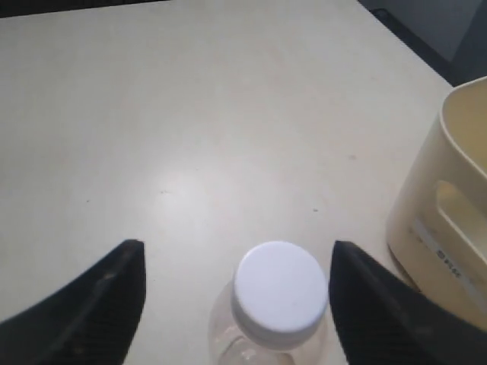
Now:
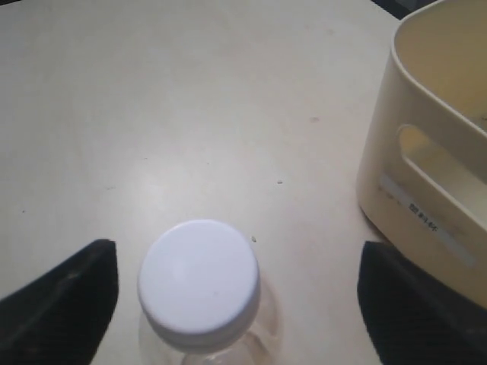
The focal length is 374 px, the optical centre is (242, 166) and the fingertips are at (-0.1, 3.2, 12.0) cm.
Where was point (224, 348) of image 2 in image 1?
[281, 350]
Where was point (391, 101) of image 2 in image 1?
[433, 159]
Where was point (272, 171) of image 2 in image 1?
[308, 199]
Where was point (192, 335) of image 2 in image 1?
[273, 332]
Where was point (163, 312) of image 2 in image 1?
[254, 309]
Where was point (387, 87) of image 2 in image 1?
[431, 147]
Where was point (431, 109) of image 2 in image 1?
[469, 173]
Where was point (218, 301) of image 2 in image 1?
[294, 310]
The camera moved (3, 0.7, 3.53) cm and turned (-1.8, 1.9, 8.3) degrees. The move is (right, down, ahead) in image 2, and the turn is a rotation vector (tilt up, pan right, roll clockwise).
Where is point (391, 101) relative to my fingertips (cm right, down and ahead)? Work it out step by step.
Same point in image 1: (433, 159)
Lens distortion: small
Corrected for the turn = (433, 159) rotated by (1.8, -1.9, -8.3) degrees = (414, 121)
Disparity in x = 414 - 391 = 23 px
Pixels from centre = 414 - 242 = 172 px
Depth = (focal length * move right - pixels from centre * move ahead) / disparity = (374 * 3 - 172 * 3.53) / 23 = (1122 - 607.16) / 23 = 514.84 / 23 = 22.4 cm
Right of the camera = (x - centre x) * depth / focal length = (391 - 242) * 22.4 / 374 = 8.9 cm
Down from the camera = (y - centre y) * depth / focal length = (101 - 166) * 22.4 / 374 = -3.9 cm
From the fingertips = (right, down, depth) - fingertips = (8.9, -3.9, 22.4) - (-0.1, 3.2, 12.0) = (9.0, -7.1, 10.4) cm
If I closed now, would that point be between the fingertips? no
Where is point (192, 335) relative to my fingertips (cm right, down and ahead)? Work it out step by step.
Same point in image 1: (273, 332)
Lens distortion: small
Corrected for the turn = (273, 332) rotated by (1.8, -1.9, -8.3) degrees = (283, 312)
Disparity in x = 283 - 192 = 91 px
Pixels from centre = 283 - 242 = 41 px
Depth = (focal length * move right - pixels from centre * move ahead) / disparity = (374 * 3 - 41 * 3.53) / 91 = (1122 - 144.73) / 91 = 977.27 / 91 = 10.7 cm
Right of the camera = (x - centre x) * depth / focal length = (192 - 242) * 10.7 / 374 = -1.4 cm
Down from the camera = (y - centre y) * depth / focal length = (335 - 166) * 10.7 / 374 = 4.8 cm
From the fingertips = (right, down, depth) - fingertips = (-1.4, 4.8, 10.7) - (-0.1, 3.2, 12.0) = (-1.3, 1.6, -1.3) cm
If I closed now, would that point be between the fingertips? maybe
